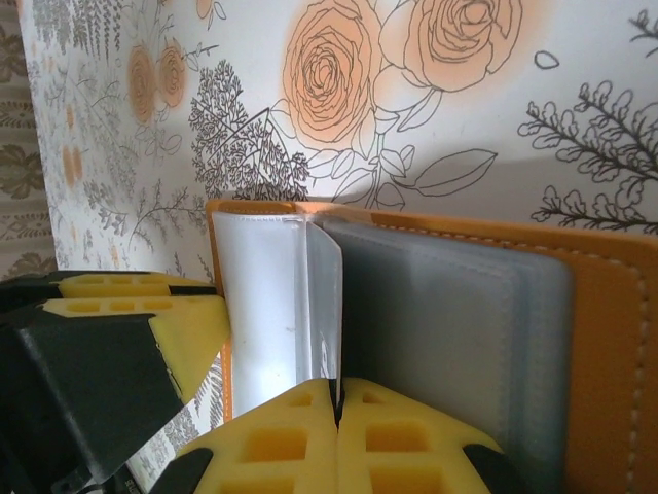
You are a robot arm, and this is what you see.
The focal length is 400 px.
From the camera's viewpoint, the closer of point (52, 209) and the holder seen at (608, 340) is the holder seen at (608, 340).
